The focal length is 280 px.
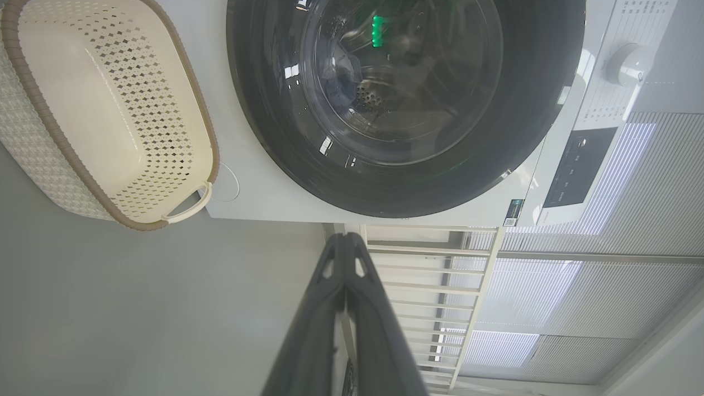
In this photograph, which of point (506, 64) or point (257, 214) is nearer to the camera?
point (506, 64)

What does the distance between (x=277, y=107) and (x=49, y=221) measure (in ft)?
1.073

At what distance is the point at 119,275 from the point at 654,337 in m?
2.825

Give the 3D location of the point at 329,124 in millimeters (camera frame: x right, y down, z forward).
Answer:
(-36, -122, 456)

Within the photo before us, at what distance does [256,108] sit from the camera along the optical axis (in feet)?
1.302

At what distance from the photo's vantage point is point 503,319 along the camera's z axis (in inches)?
73.44

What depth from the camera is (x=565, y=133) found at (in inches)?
15.83

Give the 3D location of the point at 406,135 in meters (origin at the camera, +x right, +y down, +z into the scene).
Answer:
(0.092, -0.104, 0.455)

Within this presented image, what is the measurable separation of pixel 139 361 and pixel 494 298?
6.134ft

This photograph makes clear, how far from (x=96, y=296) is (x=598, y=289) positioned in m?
2.240

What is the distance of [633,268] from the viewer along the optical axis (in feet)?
4.821

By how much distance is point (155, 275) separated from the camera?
0.494 meters

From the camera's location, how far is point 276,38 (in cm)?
35.2

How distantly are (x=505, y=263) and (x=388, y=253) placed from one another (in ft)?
2.244

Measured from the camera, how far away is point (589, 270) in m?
1.524

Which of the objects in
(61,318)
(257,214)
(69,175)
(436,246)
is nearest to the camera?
(69,175)

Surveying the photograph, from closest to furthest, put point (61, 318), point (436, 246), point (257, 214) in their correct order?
point (61, 318)
point (257, 214)
point (436, 246)

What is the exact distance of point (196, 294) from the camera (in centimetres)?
60.3

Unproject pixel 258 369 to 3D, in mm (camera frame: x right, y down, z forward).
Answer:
(-303, 559, 885)

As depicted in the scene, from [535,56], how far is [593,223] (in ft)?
4.903

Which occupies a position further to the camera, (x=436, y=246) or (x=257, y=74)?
(x=436, y=246)

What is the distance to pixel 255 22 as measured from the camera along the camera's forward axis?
0.338 metres

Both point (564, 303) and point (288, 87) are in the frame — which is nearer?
point (288, 87)
